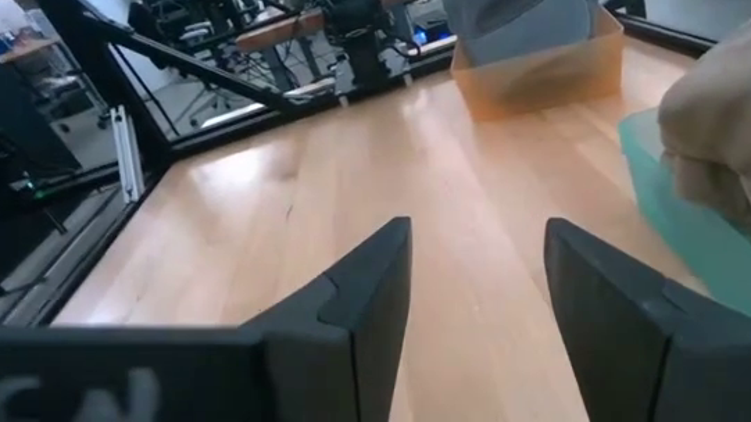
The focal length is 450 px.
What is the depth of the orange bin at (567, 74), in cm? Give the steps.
Physical size ≈ 18.0 cm
Edges: (458, 87), (622, 46)
Apparent size = √((622 − 458)² + (87 − 46)²) = 169 px
Depth = focal length × physical size ÷ apparent size = 450 × 18.0 ÷ 169 = 47.9 cm
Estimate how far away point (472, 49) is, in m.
0.55
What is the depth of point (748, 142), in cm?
18.2
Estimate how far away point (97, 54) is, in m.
0.64
